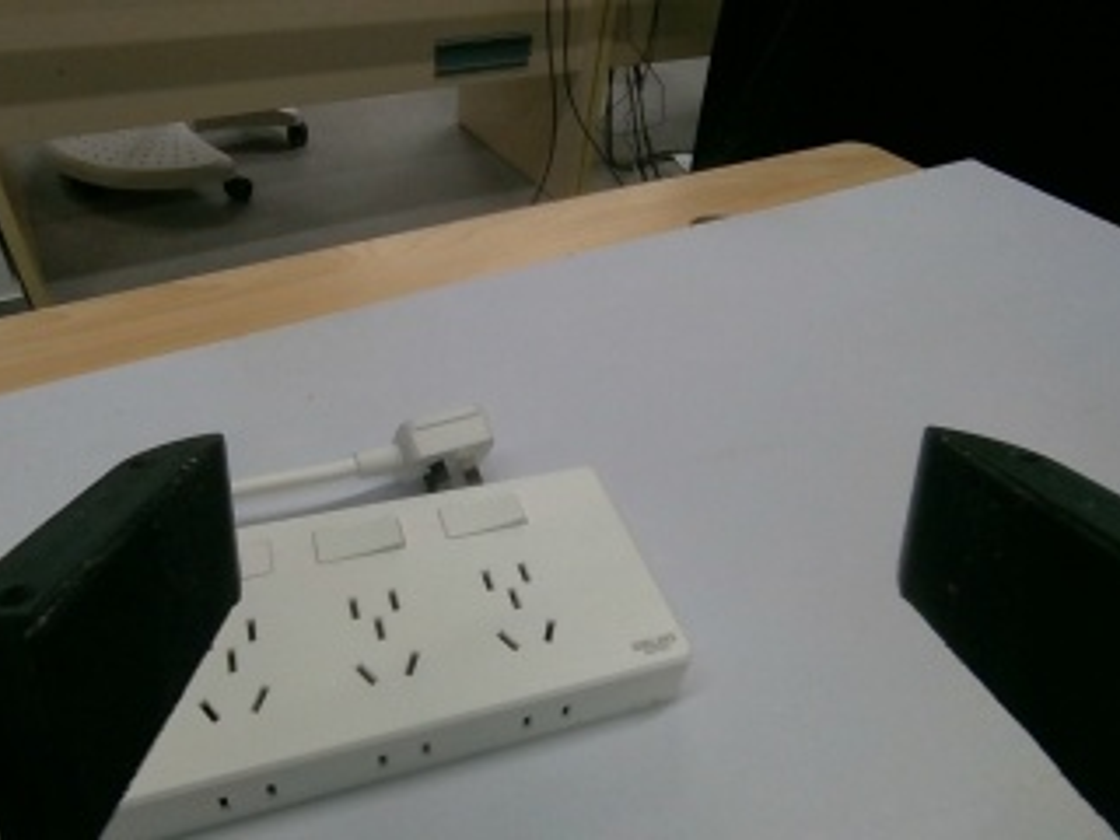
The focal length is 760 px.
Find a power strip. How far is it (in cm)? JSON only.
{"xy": [453, 624], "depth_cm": 23.9}
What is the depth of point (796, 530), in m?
0.309
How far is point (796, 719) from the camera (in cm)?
24.9
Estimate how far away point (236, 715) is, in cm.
21.2
